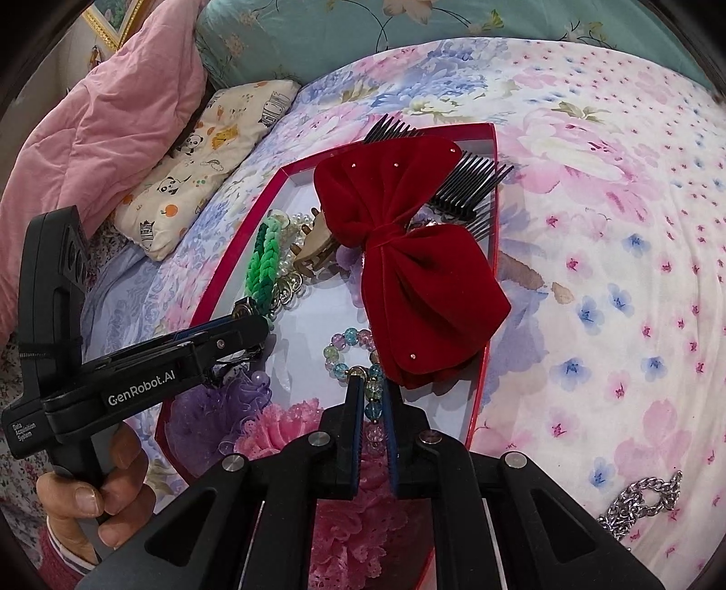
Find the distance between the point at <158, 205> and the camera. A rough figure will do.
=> 0.36 m.
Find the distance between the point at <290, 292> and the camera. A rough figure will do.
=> 0.19 m.
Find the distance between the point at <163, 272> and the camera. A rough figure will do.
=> 0.35 m.
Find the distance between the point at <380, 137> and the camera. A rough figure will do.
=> 0.19 m.
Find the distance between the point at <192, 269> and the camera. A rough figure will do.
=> 0.30 m.
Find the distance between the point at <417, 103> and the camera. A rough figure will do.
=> 0.25 m.
